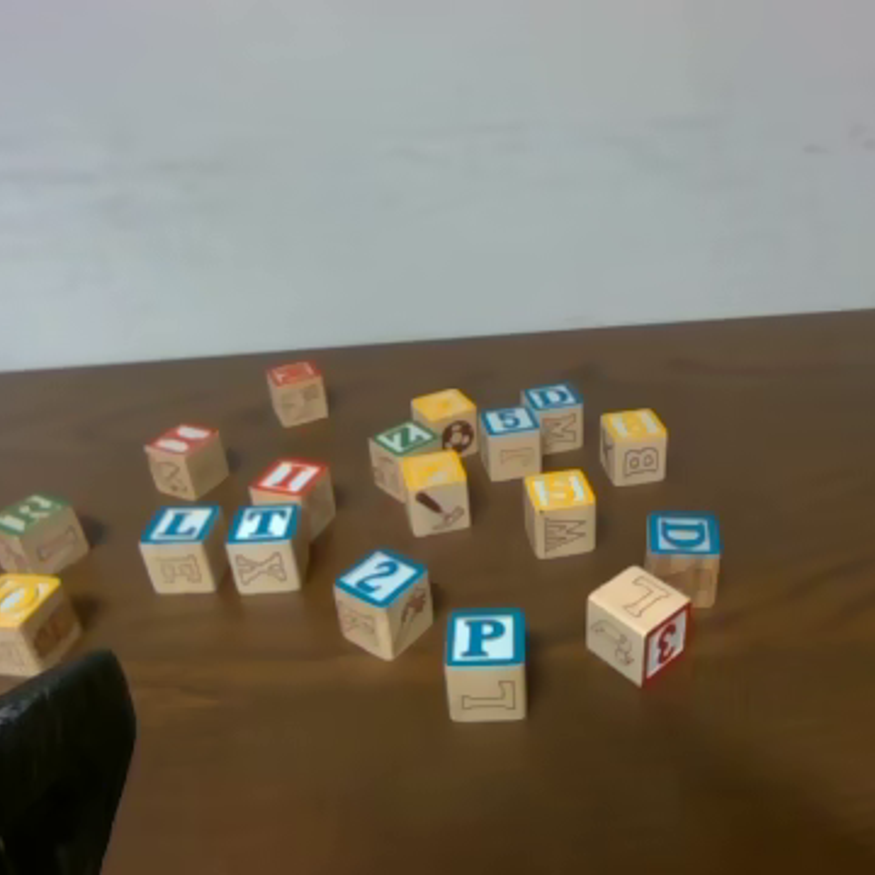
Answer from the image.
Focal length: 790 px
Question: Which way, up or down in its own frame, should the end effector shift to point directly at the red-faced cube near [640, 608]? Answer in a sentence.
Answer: In the gripper's own frame, pointing straight at the red-faced cube near [640, 608] requires the gripper to move down.

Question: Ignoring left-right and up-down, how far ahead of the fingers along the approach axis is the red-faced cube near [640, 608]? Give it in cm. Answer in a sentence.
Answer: Depth-wise, along the approach, the red-faced cube near [640, 608] lies in front of the fingers by 18.2 centimetres.

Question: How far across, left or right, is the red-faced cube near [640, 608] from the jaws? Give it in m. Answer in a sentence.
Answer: Laterally, the red-faced cube near [640, 608] lies away from the gripper tips by 0.045 metres to the right.

